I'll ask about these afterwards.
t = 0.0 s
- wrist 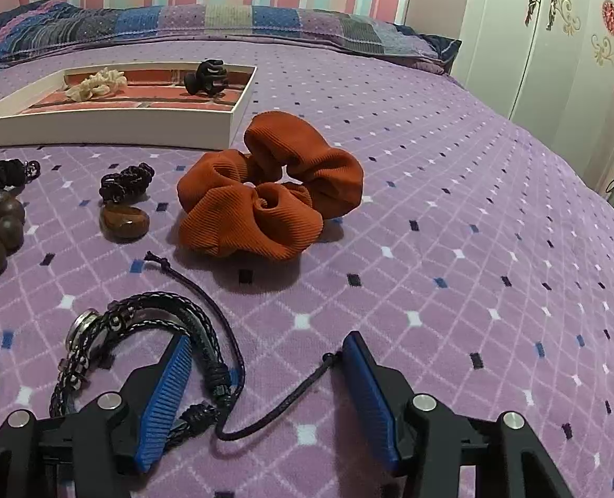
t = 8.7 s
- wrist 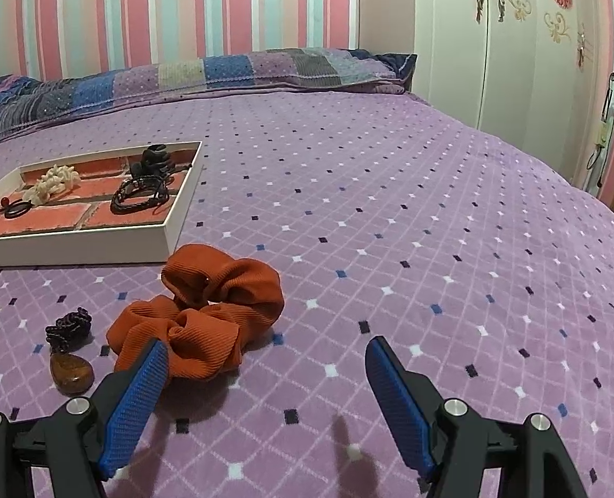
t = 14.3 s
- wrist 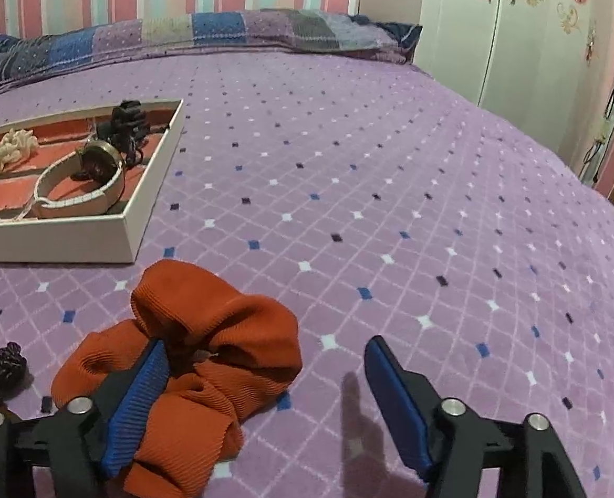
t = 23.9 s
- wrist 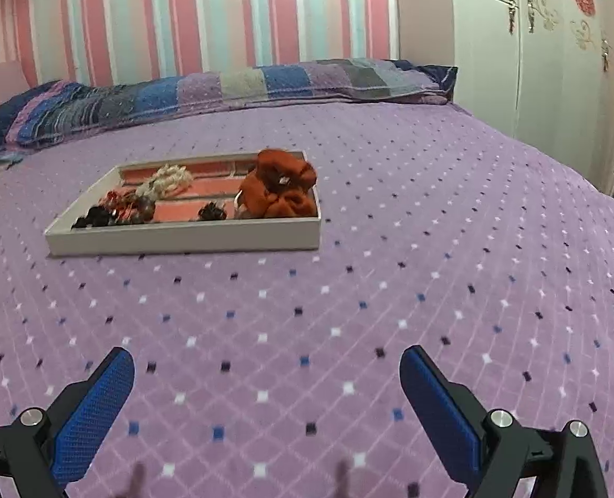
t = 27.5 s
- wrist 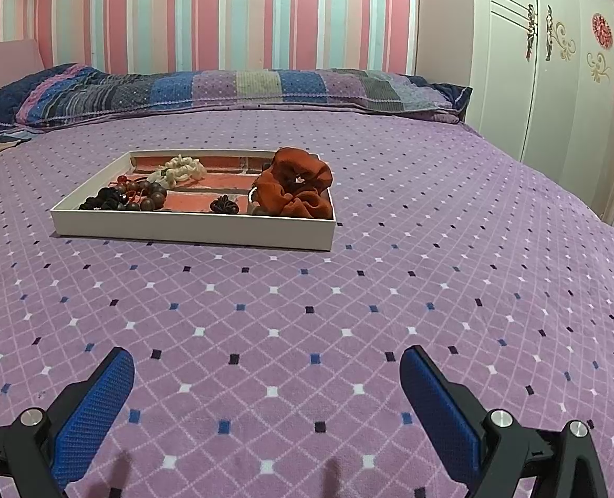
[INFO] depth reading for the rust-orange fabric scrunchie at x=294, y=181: 0.334 metres
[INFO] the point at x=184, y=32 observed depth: 1.363 metres
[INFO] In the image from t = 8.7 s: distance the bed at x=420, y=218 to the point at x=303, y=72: 0.946 metres
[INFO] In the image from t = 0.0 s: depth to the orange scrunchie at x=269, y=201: 0.137 metres
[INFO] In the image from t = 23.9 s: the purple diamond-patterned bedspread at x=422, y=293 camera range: 0.264 metres
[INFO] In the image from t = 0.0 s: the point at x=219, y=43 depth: 0.826 metres
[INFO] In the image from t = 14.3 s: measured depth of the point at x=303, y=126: 0.357 metres
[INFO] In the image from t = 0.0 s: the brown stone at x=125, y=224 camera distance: 0.144 metres
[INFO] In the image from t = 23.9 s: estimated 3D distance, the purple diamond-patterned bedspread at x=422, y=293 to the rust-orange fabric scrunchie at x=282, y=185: 0.173 metres
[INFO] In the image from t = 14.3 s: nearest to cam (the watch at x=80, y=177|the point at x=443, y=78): The watch at x=80, y=177
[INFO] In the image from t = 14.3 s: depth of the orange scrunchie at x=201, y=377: 0.096 metres
